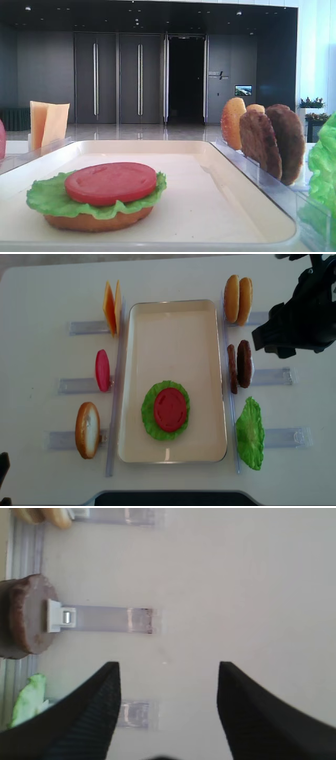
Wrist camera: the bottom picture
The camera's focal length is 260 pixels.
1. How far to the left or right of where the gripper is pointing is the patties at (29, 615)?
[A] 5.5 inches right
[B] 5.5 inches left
[B]
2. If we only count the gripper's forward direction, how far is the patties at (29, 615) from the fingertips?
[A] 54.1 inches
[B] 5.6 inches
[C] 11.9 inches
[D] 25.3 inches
[B]
